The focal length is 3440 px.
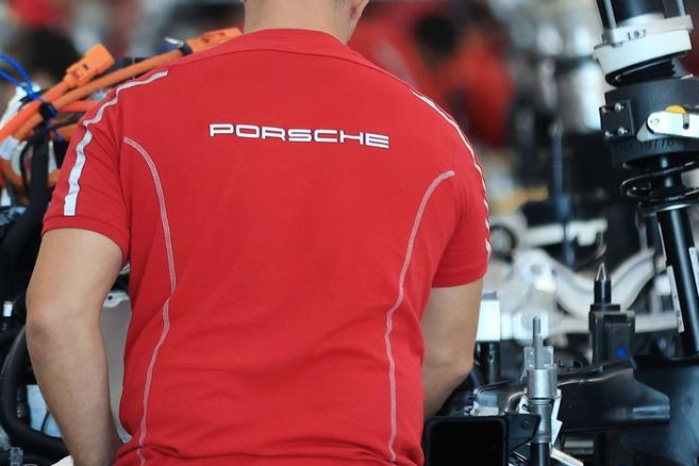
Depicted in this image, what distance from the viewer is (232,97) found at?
5685 millimetres

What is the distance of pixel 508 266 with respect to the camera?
10944 millimetres

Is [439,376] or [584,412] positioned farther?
[584,412]

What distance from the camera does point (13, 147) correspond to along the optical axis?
818 cm

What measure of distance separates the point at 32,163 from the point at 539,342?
1419 millimetres

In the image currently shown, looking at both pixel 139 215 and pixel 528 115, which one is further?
pixel 528 115

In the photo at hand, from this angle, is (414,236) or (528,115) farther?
(528,115)

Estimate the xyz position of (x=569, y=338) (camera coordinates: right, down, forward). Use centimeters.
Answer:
(68, 33, 1066)

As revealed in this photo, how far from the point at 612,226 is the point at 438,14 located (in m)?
13.9

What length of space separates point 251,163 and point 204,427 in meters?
0.44

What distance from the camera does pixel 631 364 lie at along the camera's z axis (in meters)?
7.79

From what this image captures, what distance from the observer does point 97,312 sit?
5735mm

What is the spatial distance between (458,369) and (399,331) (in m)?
0.69

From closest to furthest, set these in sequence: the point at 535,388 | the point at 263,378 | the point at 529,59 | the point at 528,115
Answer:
the point at 263,378 → the point at 535,388 → the point at 528,115 → the point at 529,59

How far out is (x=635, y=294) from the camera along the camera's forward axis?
10214 mm

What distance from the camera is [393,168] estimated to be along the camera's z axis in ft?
18.9

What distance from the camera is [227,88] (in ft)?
18.7

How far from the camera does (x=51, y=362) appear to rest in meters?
5.75

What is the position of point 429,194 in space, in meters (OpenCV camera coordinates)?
(0.14, -0.07, 5.83)

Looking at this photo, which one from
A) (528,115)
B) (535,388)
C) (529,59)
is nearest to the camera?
(535,388)

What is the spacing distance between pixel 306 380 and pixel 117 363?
5.68ft

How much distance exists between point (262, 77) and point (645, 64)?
2.28m

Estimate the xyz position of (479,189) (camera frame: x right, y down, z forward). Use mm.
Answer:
(230, -76, 6092)
